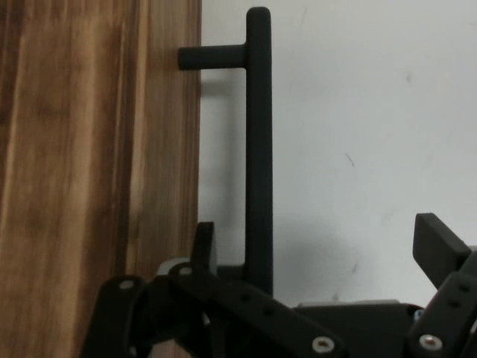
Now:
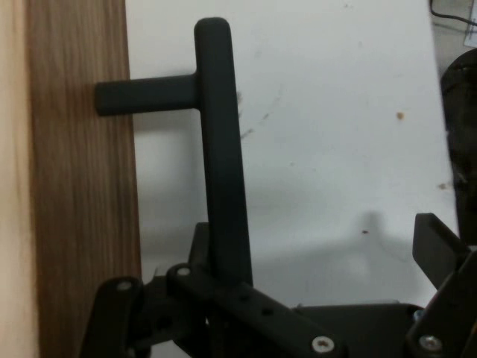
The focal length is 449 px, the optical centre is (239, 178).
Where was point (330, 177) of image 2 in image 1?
out of view
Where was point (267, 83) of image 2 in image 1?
out of view
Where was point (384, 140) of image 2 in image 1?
out of view
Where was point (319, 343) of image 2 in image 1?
on the gripper
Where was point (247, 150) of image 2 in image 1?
out of view
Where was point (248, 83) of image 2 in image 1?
out of view
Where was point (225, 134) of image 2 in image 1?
out of view
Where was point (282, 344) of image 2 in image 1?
on the gripper
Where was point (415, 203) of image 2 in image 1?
out of view
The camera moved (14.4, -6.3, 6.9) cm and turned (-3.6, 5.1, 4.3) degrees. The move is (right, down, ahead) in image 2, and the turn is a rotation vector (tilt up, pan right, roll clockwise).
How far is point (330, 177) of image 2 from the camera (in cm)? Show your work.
Match in image 1: out of view, so can't triangulate
Depth by eye: about 23.4 cm
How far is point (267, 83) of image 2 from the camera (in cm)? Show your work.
Match in image 1: out of view, so can't triangulate
Depth by eye: about 24.3 cm
